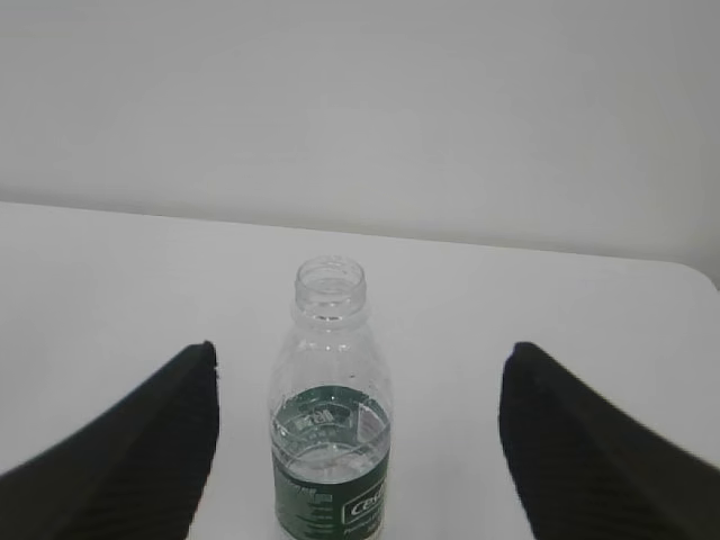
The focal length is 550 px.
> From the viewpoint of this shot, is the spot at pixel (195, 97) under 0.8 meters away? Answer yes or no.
Yes
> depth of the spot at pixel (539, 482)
Approximately 0.100 meters
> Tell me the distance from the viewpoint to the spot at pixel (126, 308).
Approximately 0.466 meters
